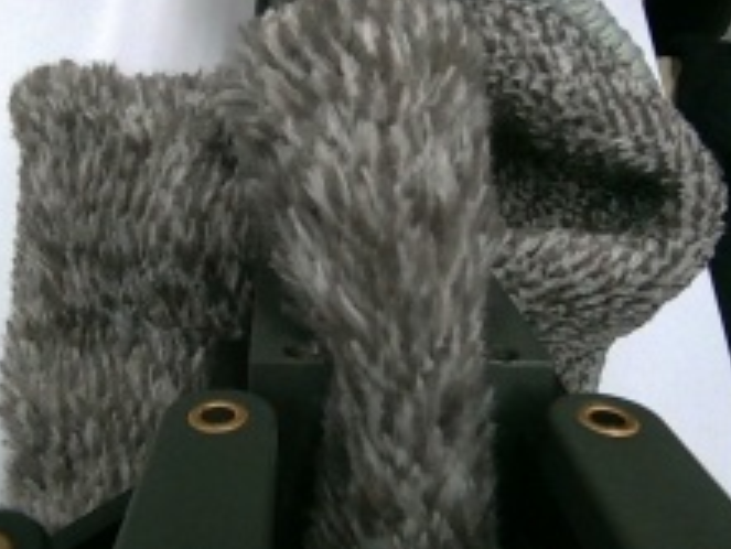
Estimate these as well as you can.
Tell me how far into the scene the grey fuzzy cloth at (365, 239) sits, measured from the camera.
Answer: That's 73 millimetres.
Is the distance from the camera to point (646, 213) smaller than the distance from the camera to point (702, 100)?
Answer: Yes.
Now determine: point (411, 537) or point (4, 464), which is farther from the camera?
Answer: My answer is point (4, 464).
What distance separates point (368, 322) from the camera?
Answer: Roughly 72 millimetres from the viewpoint.
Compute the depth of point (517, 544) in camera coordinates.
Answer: Approximately 77 millimetres.
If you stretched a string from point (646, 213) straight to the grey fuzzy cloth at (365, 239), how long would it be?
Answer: Roughly 47 millimetres.
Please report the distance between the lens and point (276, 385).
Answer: Maybe 74 millimetres.
